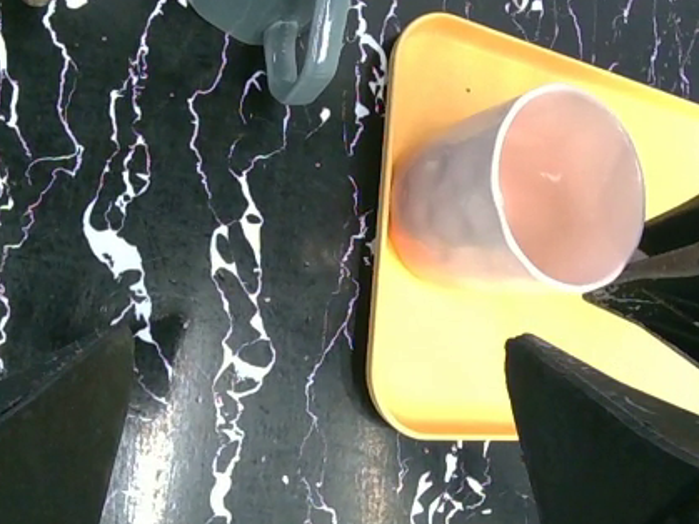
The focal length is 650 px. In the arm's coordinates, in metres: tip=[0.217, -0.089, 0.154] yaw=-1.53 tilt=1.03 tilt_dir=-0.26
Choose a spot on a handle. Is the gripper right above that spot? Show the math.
Handle: pixel (292, 87)
Spot straight below the gripper: (175, 333)
Error right in the picture ≈ 0.037 m
Error up in the picture ≈ 0.104 m
Picture right, in the arm's axes = (cos(yaw), sin(yaw)) = (cos(-1.53), sin(-1.53)) = (0.041, -0.999)
Picture up, in the arm's axes = (-sin(yaw), cos(yaw)) = (0.999, 0.041)
Move = error right · picture right + error up · picture up = 0.037 · (0.041, -0.999) + 0.104 · (0.999, 0.041) = (0.105, -0.033) m
Goal = tip + move = (0.217, -0.089) + (0.105, -0.033) = (0.322, -0.122) m
Length of the move = √(0.105² + (-0.033)²) = 0.110 m
Lined up (within 0.02 m)? 0.110 ≥ 0.02, so no
